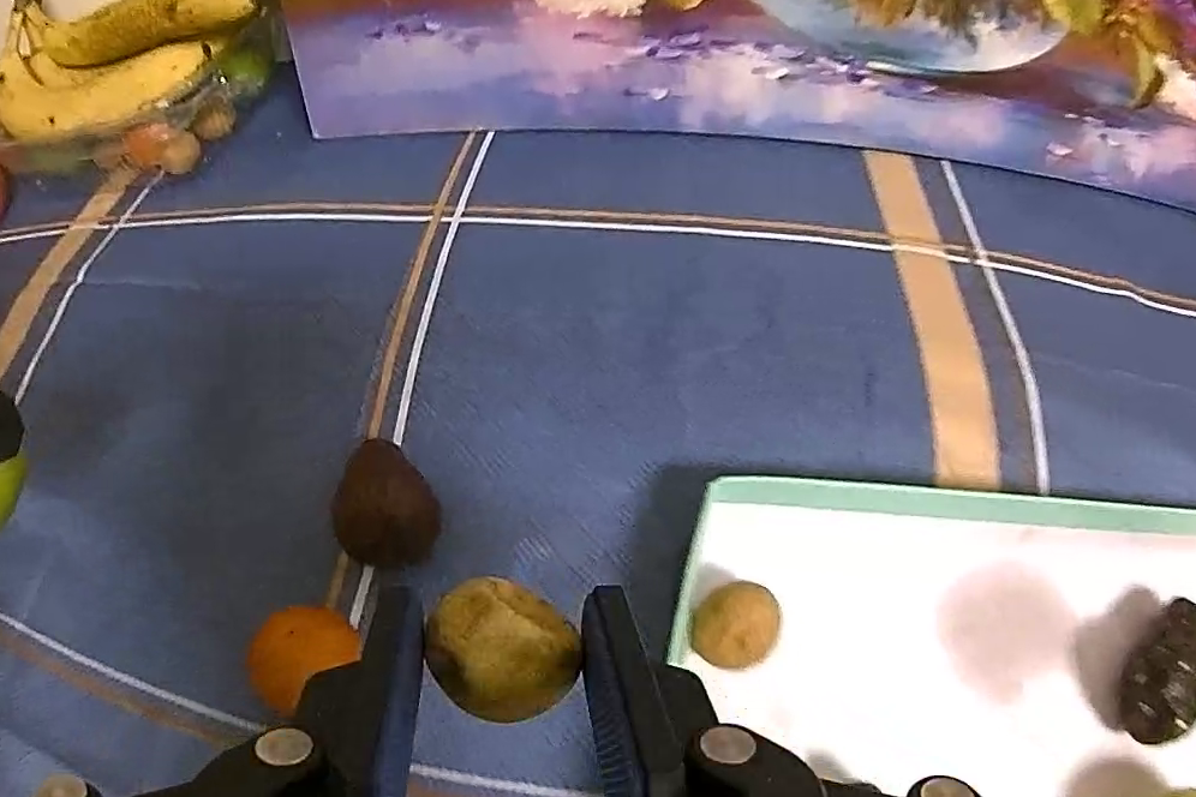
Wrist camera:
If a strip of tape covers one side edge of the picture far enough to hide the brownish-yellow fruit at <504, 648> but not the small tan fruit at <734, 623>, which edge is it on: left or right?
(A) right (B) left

B

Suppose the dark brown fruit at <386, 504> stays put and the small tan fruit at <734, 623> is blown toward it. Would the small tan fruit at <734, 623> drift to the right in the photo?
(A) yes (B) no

B

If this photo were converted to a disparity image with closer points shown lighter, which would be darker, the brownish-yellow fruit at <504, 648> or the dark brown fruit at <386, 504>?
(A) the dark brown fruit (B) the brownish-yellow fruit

A

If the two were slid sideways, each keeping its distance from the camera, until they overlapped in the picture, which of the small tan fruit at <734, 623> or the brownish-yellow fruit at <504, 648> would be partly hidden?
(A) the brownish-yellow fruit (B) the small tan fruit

B

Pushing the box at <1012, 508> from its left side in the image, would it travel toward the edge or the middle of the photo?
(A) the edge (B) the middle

A

